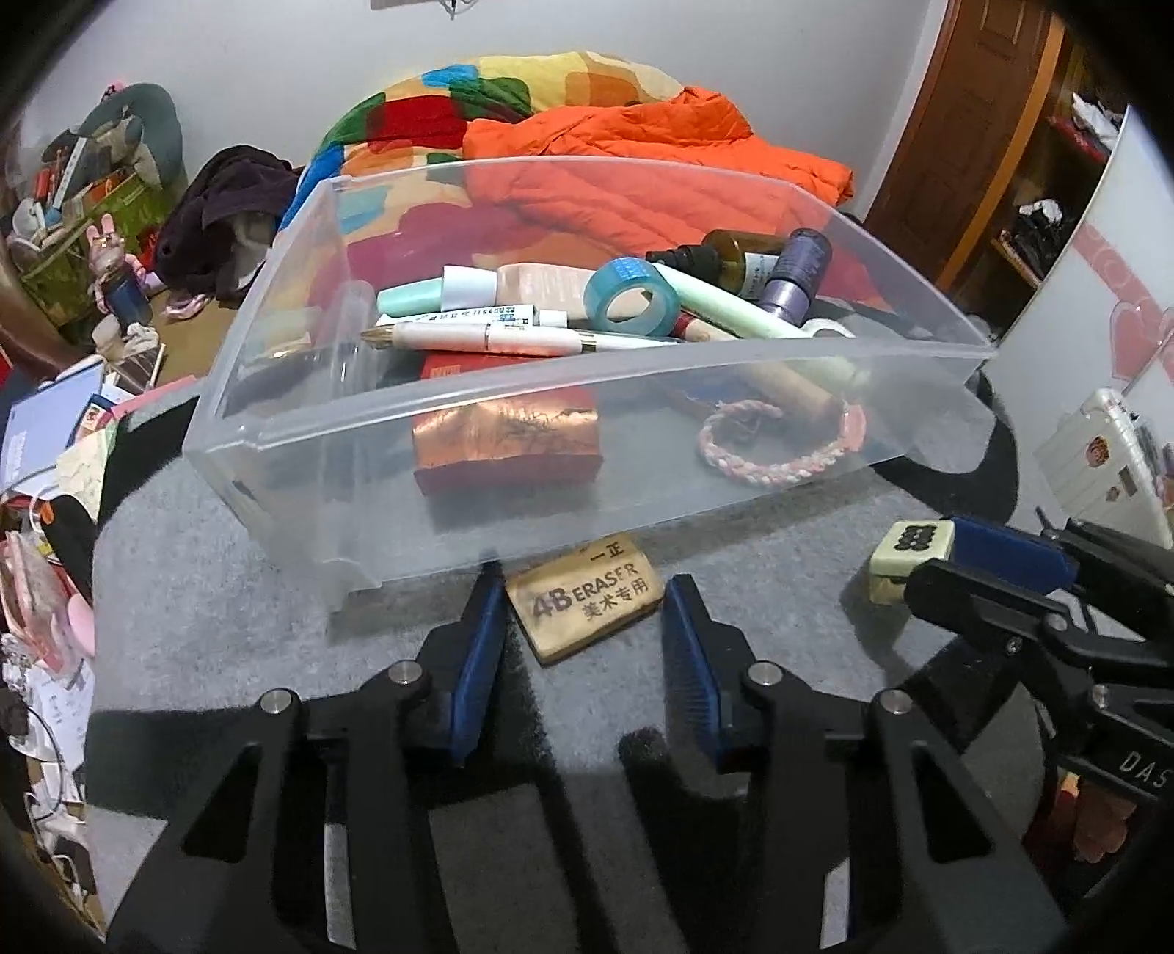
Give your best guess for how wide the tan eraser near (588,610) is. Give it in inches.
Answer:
1.0 inches
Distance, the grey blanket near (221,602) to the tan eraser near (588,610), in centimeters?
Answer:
11.9 centimeters
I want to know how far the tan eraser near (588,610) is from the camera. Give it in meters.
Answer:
0.117 meters
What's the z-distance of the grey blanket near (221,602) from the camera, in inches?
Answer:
4.2 inches
